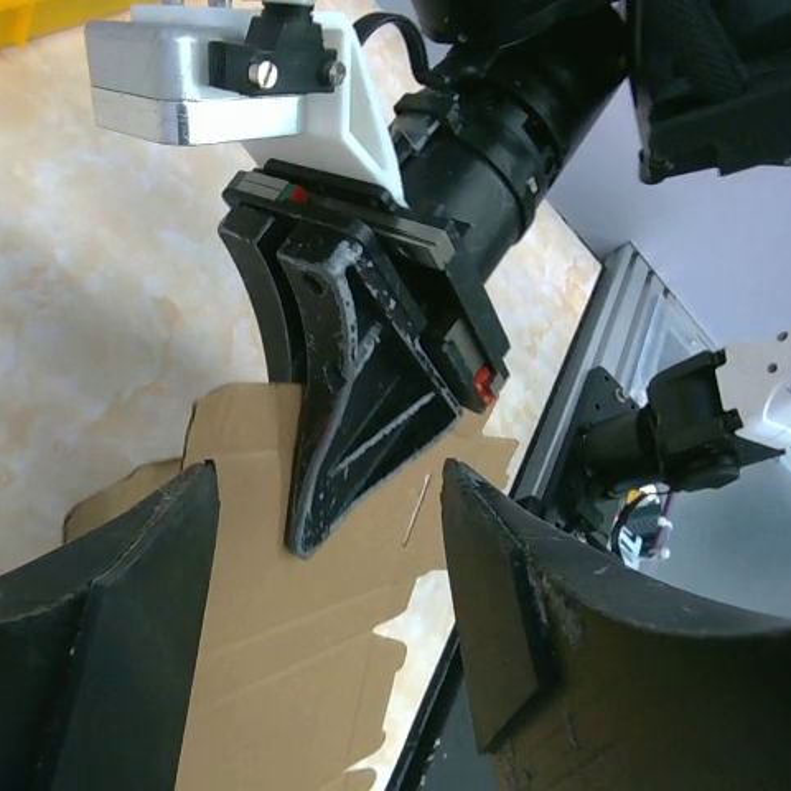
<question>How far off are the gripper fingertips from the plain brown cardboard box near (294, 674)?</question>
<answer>149 mm</answer>
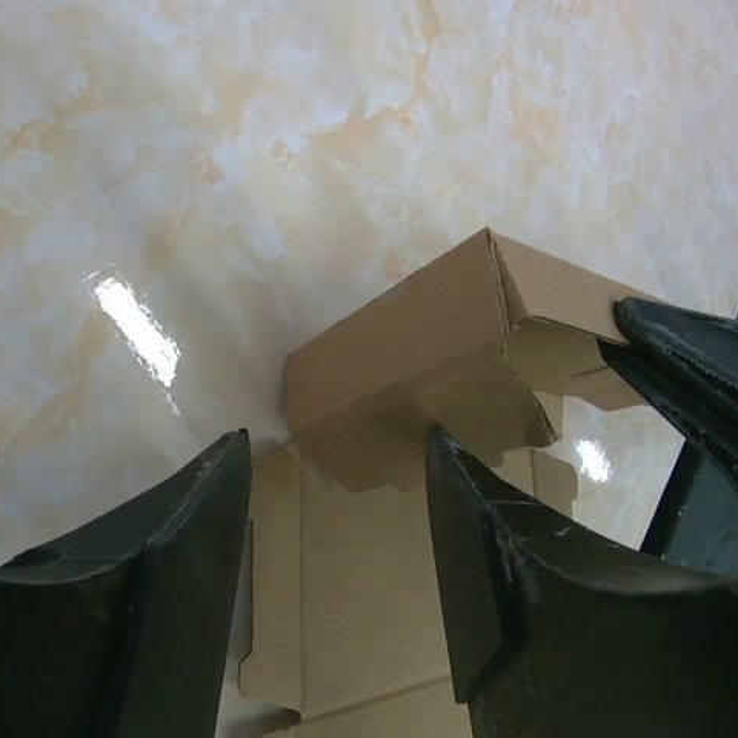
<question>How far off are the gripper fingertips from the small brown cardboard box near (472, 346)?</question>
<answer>43 mm</answer>
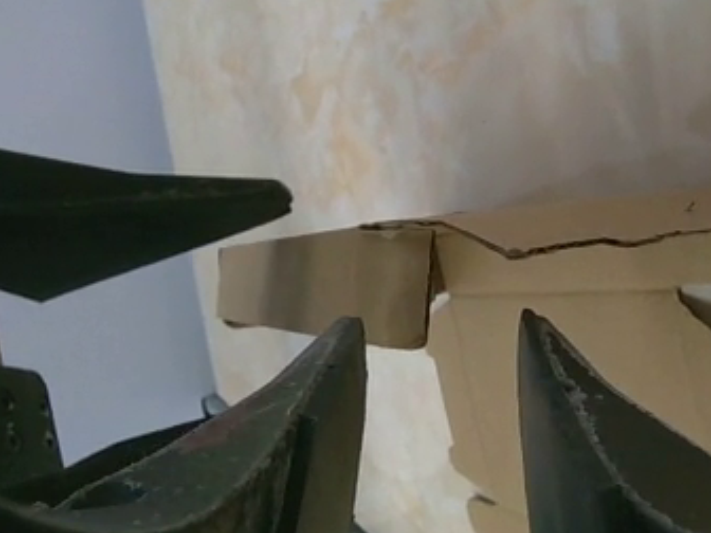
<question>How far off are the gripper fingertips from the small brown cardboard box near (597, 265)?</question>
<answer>99 mm</answer>
